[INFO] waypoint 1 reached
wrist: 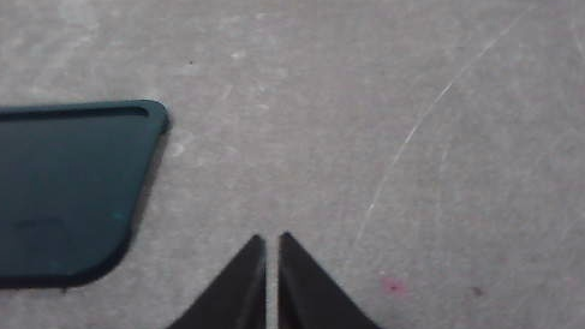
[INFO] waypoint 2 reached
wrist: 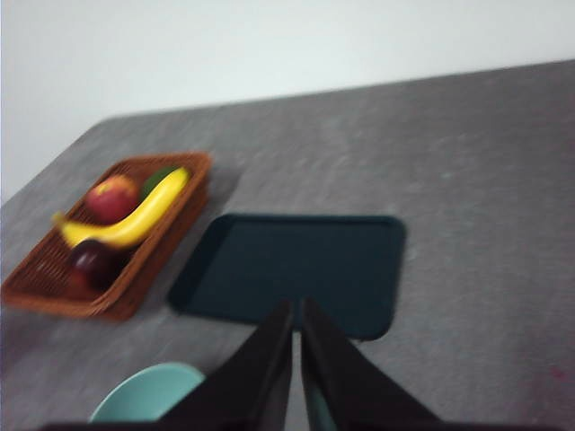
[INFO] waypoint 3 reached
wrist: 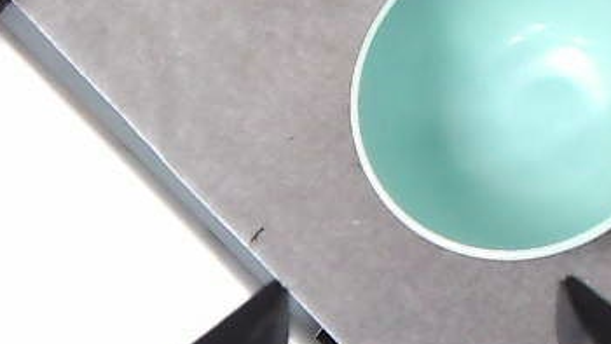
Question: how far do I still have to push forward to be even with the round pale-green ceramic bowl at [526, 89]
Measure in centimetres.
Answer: approx. 20.1 cm

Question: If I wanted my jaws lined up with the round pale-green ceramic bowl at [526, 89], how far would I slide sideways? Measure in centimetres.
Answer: right by 4.4 cm

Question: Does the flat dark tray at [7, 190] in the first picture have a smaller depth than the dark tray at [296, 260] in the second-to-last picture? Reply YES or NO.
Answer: YES

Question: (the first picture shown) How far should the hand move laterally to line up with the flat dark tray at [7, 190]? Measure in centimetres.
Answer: left by 15.7 cm

